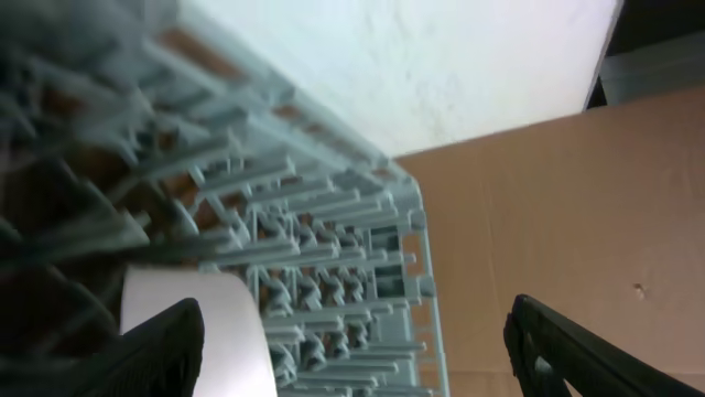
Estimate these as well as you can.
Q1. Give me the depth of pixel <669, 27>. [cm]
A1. ~54.6 centimetres

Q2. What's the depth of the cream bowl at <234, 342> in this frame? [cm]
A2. ~14.3 centimetres

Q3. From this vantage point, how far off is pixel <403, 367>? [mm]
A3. ~483 millimetres

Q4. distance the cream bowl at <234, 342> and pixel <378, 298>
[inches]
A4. ~14.9 inches

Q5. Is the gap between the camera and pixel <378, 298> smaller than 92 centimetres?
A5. Yes

